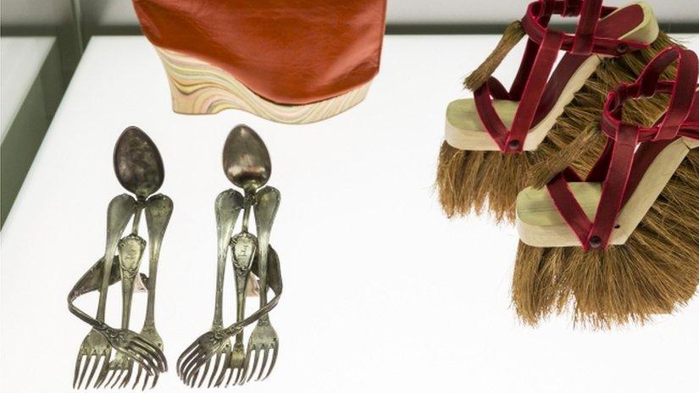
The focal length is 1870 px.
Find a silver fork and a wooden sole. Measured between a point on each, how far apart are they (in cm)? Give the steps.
Silver fork: pixel (263, 327), depth ≈ 149.4 cm
Wooden sole: pixel (637, 205), depth ≈ 153.0 cm
Offset in the image plane ≈ 31.8 cm
Depth offset = 153.0 − 149.4 = 3.6 cm
Straight-line distance = √(offset in the image plane² + depth offset²) = √(31.8² + 3.6²) = 32.0 cm
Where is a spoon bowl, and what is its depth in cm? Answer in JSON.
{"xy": [138, 163], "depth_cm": 161.7}
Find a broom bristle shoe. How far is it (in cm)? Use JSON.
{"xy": [645, 202], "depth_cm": 153.2}
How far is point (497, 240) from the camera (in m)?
1.650
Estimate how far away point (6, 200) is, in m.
1.707
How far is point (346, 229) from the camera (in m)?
1.655
